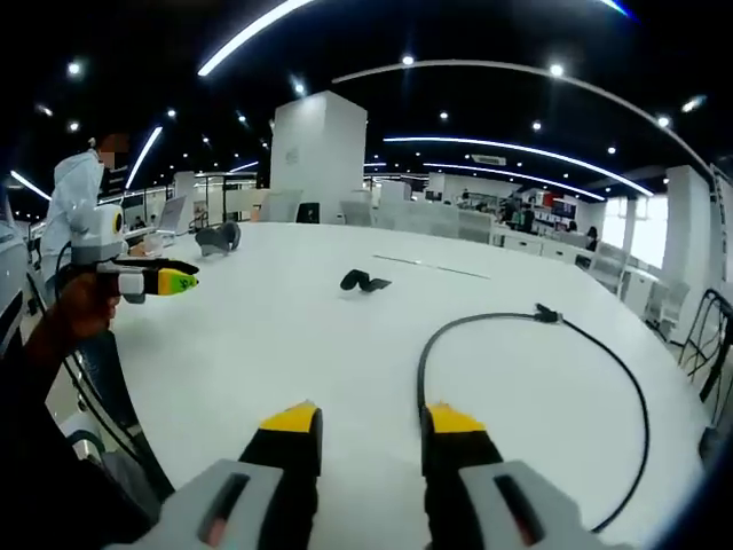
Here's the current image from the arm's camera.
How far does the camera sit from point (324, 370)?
204 millimeters.

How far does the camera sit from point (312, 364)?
210 millimeters.

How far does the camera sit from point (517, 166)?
4937 millimeters.

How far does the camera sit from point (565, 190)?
4755 millimeters.

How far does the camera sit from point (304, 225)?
1419 millimeters.

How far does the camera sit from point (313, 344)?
243 millimeters.

